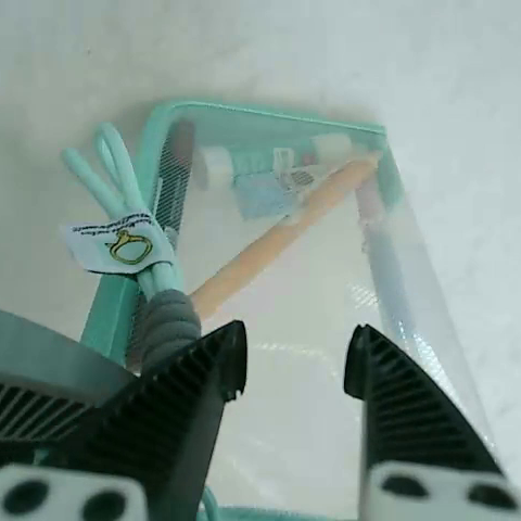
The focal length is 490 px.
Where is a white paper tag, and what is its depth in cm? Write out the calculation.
Position in the image: (128, 244)
Edges: (73, 254), (165, 237)
Apparent size = √((165 - 73)² + (254 - 237)²) = 94 px
Actual size ≈ 2.8 cm
Depth = focal length × actual size / apparent size = 490 × 2.8 / 94 = 14.6 cm
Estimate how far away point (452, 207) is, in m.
0.293
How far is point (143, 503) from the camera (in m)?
0.071
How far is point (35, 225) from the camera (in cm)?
25.4
